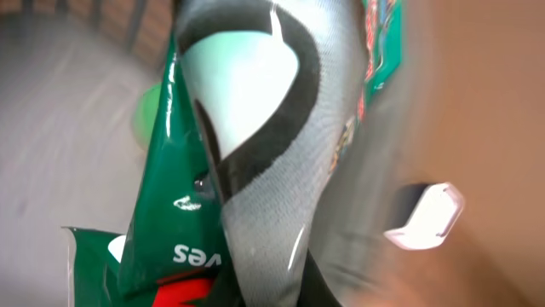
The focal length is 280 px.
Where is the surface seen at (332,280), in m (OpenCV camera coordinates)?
(0.093, 0.202, 0.439)

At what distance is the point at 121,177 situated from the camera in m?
0.28

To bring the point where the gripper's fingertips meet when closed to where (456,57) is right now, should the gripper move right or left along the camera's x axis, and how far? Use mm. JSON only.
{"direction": "right", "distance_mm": 273}

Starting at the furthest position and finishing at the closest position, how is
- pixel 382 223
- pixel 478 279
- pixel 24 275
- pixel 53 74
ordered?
pixel 478 279 > pixel 382 223 > pixel 53 74 > pixel 24 275

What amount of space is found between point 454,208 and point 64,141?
0.60 metres

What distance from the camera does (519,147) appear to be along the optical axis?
0.47 m

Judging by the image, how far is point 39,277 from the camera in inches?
9.59

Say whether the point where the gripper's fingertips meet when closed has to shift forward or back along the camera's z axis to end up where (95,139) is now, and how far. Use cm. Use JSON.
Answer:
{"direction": "forward", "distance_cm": 18.2}

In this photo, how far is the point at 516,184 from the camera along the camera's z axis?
0.53m

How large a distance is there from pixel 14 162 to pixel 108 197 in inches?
3.21

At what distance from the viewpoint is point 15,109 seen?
0.25 m

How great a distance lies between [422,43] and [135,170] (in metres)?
0.44

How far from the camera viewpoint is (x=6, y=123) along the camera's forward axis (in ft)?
0.80

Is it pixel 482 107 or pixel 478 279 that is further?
pixel 478 279

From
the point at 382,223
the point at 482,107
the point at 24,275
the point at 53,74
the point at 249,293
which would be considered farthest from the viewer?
the point at 382,223

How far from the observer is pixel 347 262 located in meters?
0.46

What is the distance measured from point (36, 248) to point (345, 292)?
1.353 feet

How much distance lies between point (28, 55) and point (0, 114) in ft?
0.20

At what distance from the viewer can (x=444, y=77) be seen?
1.449 feet

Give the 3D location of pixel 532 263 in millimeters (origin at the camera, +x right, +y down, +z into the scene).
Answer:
(658, 277, 698)

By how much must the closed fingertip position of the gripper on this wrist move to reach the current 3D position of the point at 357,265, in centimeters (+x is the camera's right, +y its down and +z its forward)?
(14.3, 15.6, 37.4)

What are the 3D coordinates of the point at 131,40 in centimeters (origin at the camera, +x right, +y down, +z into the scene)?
(-15.4, -12.3, 29.7)

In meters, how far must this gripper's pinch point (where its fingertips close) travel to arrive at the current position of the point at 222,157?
0.05

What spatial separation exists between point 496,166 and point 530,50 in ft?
0.78

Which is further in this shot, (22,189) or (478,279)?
(478,279)

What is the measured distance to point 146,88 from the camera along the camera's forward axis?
30.8cm

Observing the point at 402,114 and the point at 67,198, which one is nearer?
the point at 67,198
